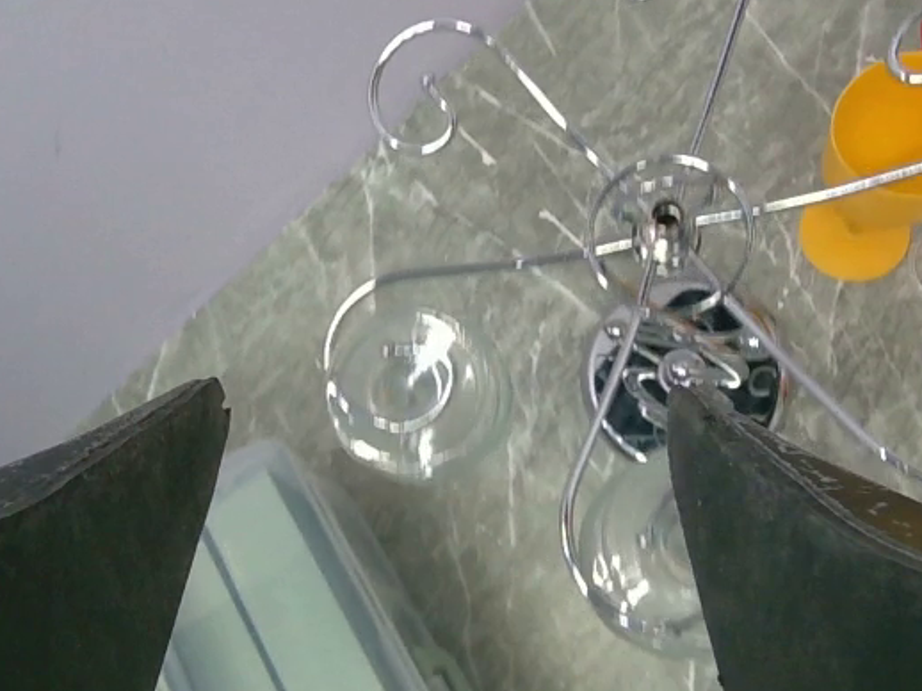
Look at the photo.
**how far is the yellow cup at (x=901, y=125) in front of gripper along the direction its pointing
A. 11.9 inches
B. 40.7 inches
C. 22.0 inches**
A

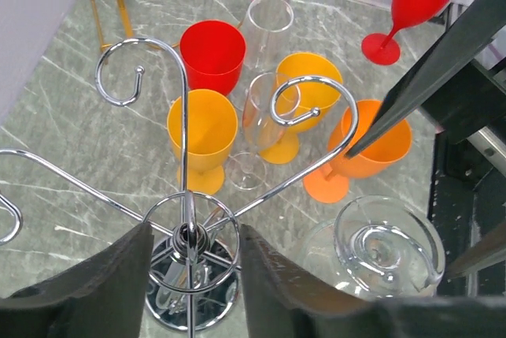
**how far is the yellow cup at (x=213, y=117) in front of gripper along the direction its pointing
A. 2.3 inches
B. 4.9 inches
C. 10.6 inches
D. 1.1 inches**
C

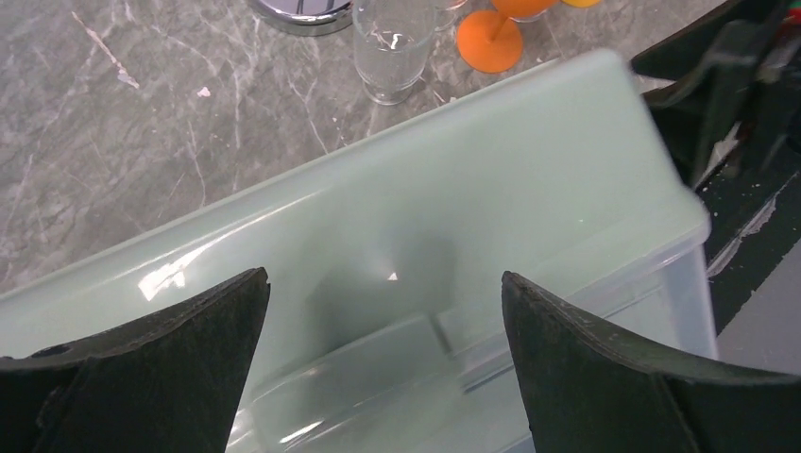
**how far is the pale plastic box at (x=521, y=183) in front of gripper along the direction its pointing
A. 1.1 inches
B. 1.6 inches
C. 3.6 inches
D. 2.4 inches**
D

